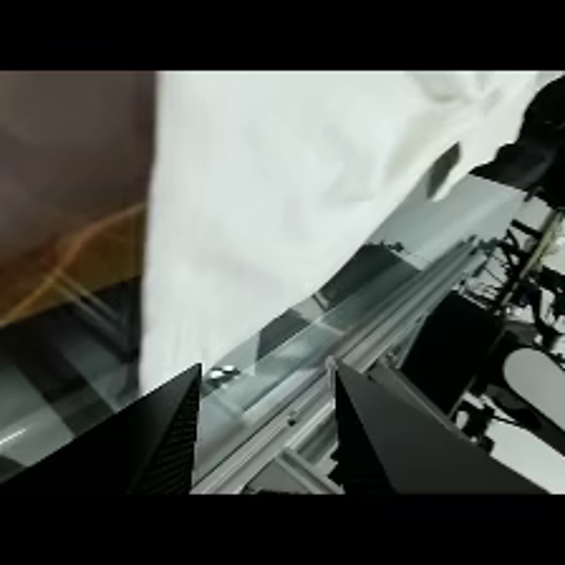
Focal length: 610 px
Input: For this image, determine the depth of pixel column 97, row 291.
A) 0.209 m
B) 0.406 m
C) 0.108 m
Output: A) 0.209 m
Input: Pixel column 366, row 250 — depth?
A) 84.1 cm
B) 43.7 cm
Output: B) 43.7 cm
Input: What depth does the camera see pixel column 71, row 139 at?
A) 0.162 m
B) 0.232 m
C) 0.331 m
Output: A) 0.162 m
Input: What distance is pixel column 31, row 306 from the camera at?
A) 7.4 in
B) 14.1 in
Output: A) 7.4 in
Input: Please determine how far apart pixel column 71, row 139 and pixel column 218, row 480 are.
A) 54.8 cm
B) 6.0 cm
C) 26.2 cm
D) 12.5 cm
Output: C) 26.2 cm
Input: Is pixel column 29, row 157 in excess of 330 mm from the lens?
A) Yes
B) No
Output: B) No
